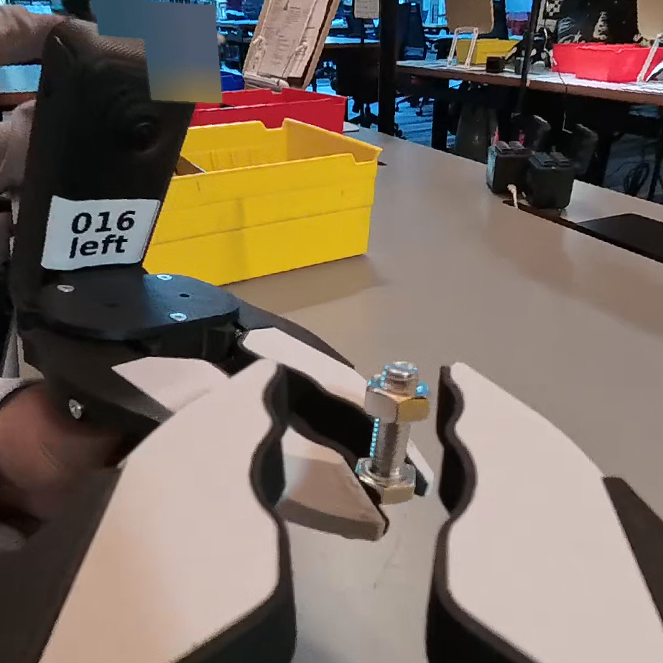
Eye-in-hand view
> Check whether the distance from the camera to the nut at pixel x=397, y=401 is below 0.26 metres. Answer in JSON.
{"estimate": true}
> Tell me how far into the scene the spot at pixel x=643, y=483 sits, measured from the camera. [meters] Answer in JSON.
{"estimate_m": 0.294}
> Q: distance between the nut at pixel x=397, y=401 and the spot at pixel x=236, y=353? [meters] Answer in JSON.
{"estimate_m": 0.081}
